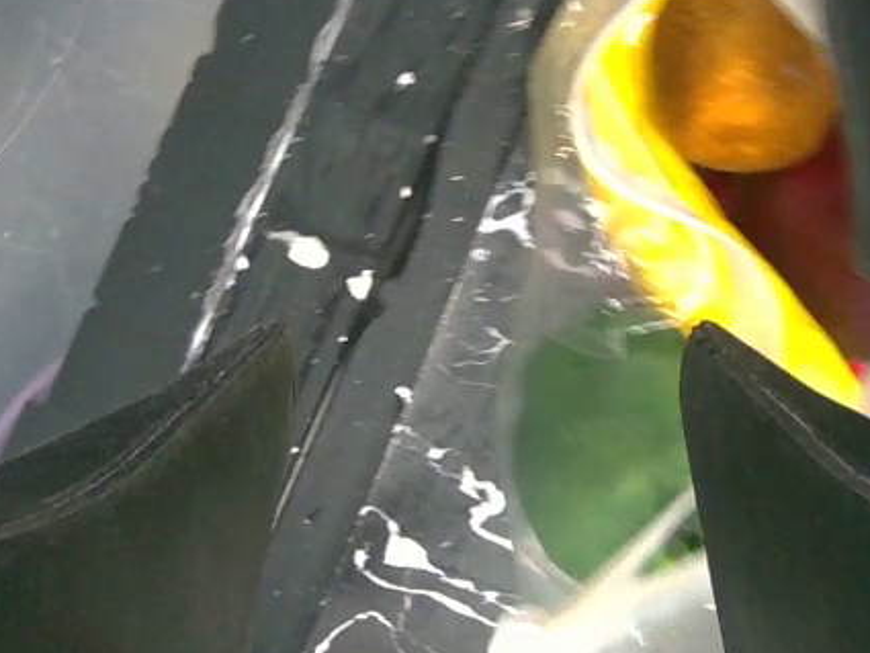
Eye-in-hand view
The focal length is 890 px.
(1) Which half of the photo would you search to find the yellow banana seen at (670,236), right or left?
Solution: right
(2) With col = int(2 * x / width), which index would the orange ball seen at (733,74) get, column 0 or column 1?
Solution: column 1
